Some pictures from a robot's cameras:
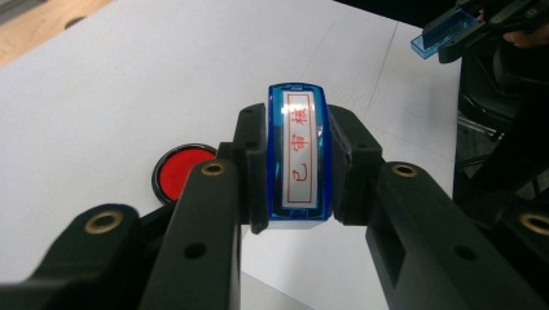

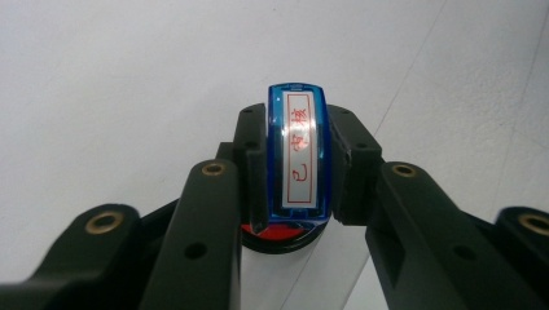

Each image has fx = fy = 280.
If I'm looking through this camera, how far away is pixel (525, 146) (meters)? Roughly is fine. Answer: 0.21 m.
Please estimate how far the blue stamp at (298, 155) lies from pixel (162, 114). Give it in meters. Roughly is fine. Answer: 0.11 m.
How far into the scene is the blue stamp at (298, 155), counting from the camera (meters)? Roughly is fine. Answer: 0.10 m.
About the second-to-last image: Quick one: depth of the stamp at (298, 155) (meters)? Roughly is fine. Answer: 0.10 m.
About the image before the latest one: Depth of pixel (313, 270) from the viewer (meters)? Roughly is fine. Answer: 0.23 m.
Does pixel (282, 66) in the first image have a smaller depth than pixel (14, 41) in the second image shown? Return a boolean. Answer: False
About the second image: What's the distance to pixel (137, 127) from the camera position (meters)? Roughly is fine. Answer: 0.17 m.
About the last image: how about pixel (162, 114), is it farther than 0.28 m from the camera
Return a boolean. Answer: False
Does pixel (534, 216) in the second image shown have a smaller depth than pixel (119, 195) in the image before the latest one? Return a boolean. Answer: True
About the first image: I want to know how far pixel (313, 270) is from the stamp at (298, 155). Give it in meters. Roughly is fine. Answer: 0.16 m.
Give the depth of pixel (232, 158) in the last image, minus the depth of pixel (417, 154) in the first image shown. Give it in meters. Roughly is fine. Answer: -0.22 m.
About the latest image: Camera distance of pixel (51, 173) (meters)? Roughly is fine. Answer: 0.15 m.
